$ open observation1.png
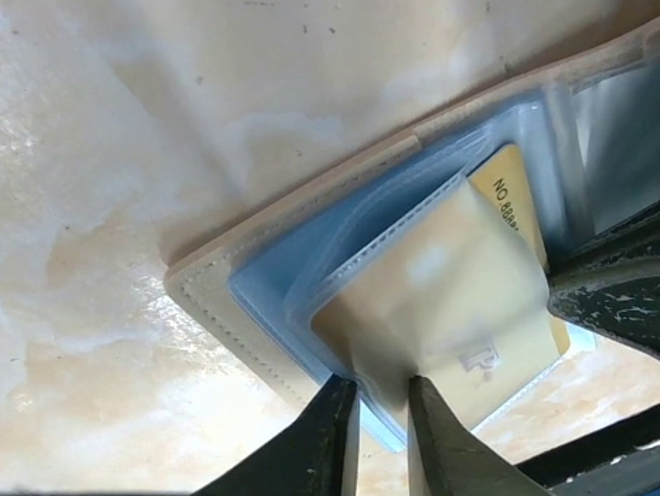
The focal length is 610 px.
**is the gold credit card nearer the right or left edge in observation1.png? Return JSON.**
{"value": "right"}

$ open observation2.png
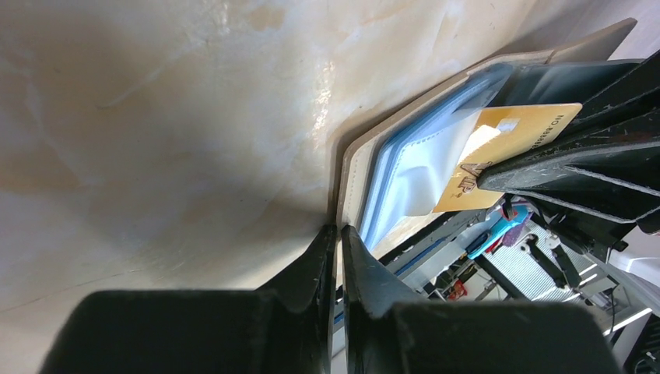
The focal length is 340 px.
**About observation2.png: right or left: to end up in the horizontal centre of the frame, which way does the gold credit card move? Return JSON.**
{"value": "left"}

